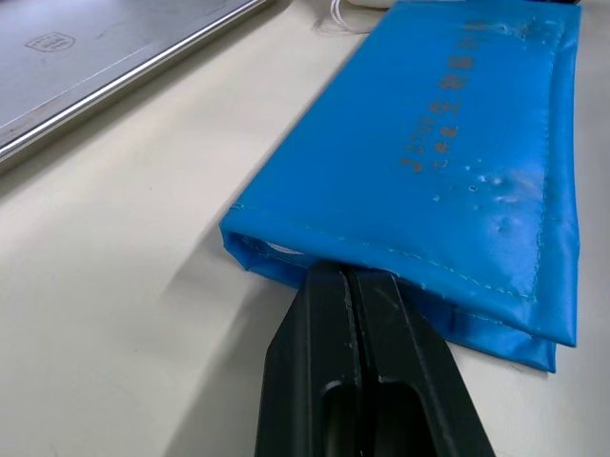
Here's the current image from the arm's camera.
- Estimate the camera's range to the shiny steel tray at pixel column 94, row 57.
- 20.5 centimeters.
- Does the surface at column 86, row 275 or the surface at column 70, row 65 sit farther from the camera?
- The surface at column 70, row 65.
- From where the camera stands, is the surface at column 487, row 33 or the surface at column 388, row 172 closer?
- The surface at column 388, row 172.
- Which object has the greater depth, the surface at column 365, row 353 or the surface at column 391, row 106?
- The surface at column 391, row 106.
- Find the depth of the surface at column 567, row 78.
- 13.7 centimeters.
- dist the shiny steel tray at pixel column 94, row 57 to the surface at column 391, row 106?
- 17.4 centimeters.
